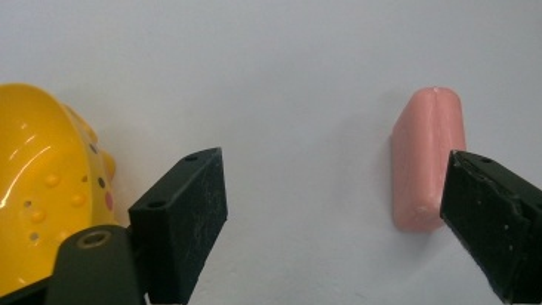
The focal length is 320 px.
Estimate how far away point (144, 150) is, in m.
0.22
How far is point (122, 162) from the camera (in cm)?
21.6
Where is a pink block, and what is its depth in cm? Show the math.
Pixel: (428, 132)
Opposite edges: (427, 88), (430, 230)
Size in pixels = sqrt((430 - 427)**2 + (230 - 88)**2) = 142 px
Real size ~ 8.1 cm
Depth = focal length * real size / size in pixels = 320 * 8.1 / 142 = 18.3 cm
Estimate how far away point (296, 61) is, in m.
0.25
